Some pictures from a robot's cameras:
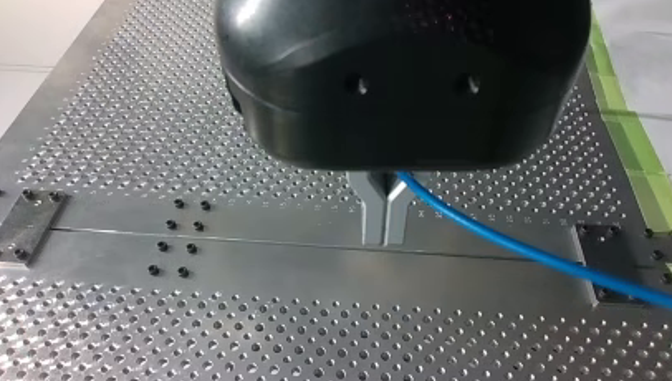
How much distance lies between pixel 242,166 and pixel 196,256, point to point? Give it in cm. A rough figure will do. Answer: around 14 cm
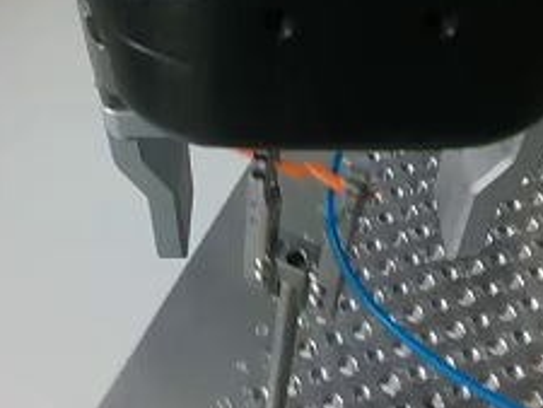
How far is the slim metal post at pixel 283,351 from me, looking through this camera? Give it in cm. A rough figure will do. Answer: around 26 cm
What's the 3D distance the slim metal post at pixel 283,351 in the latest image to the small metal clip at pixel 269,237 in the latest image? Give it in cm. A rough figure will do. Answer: around 6 cm
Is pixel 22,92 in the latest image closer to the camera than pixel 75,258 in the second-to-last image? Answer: yes
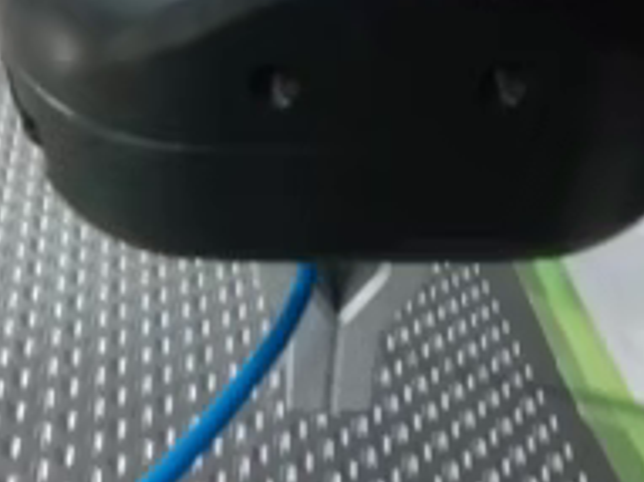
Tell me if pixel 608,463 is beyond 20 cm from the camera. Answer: yes
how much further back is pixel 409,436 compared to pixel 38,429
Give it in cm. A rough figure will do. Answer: around 8 cm
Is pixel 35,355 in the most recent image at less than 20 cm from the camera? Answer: no
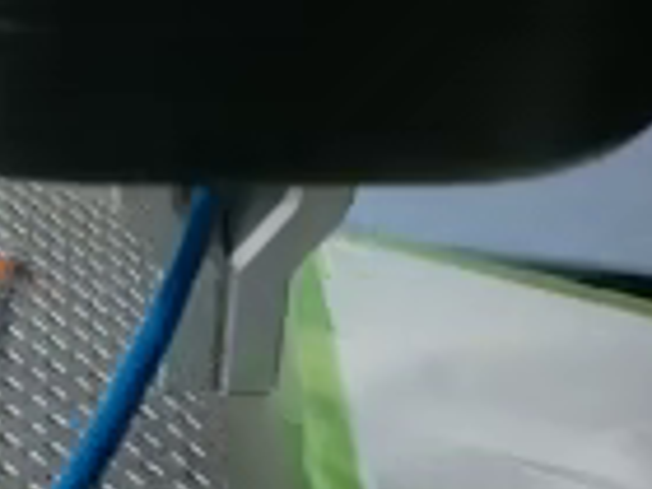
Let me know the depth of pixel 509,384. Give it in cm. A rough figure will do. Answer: around 76 cm
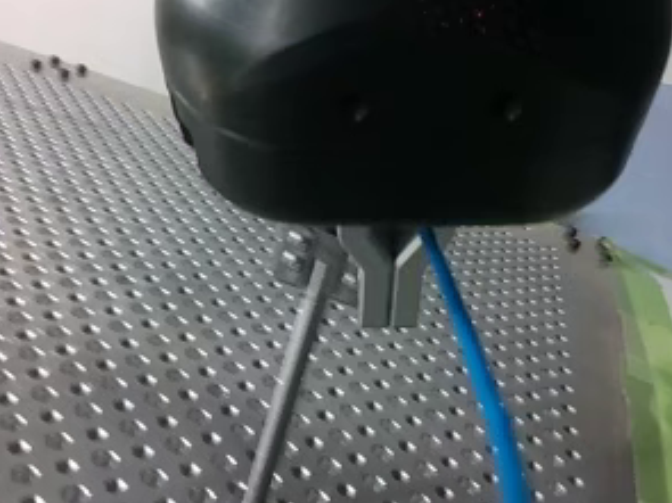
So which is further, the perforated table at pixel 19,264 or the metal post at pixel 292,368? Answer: the perforated table
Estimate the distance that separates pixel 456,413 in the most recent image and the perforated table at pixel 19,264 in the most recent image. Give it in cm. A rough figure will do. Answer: around 24 cm
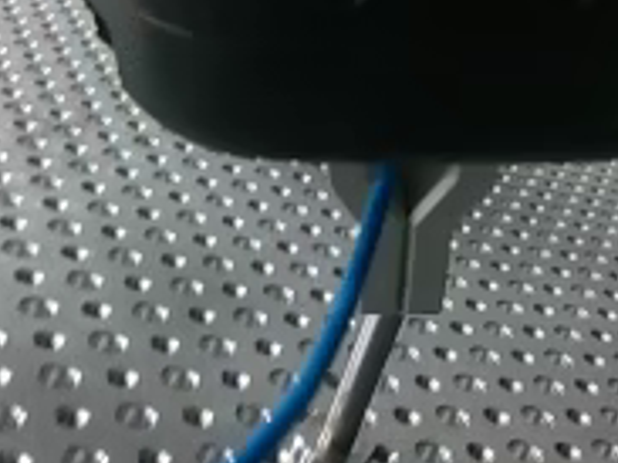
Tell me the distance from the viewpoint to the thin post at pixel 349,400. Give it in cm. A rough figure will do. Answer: around 22 cm
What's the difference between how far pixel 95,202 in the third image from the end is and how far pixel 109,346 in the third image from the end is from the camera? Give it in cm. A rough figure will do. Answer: around 13 cm
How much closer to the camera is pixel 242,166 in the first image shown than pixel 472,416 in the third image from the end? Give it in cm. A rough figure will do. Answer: 9 cm
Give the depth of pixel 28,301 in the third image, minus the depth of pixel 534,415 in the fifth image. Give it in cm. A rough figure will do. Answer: 8 cm
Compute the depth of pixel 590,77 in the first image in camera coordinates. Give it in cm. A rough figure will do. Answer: around 75 cm
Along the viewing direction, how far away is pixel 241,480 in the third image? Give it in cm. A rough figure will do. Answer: around 40 cm
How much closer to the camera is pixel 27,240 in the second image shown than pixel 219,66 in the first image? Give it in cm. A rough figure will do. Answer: 39 cm
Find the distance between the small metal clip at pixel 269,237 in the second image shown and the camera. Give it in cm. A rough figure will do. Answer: around 22 cm
